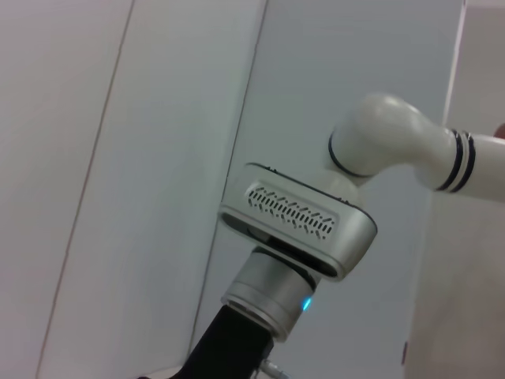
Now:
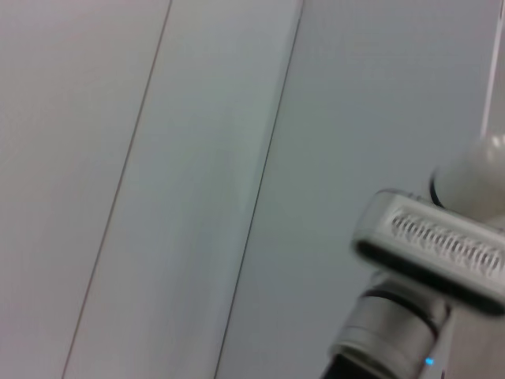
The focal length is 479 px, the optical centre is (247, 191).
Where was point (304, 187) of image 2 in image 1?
[274, 165]
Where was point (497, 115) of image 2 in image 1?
[460, 86]
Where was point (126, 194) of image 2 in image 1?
[97, 180]
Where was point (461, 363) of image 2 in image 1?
[422, 324]
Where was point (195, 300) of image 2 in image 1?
[168, 279]
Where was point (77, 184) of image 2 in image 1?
[46, 173]
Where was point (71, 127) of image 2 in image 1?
[38, 116]
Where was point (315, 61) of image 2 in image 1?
[283, 37]
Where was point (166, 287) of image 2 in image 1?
[139, 268]
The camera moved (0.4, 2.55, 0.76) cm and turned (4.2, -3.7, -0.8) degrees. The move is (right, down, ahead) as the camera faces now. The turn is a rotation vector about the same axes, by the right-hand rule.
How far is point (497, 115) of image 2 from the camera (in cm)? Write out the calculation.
In image 1: (460, 86)
Lens distortion: small
With the camera's turn undone = (460, 86) rotated by (-4.2, 3.7, 0.8) degrees = (496, 123)
Shift in y = 123 - 115 = 8 px, too small to triangulate
Estimated depth ≈ 174.5 cm
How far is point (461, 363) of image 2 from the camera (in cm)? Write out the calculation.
In image 1: (422, 324)
Lens distortion: small
With the camera's turn undone = (422, 324) rotated by (-4.2, 3.7, 0.8) degrees = (460, 370)
Shift in y = 370 - 363 = 7 px, too small to triangulate
Estimated depth ≈ 153.5 cm
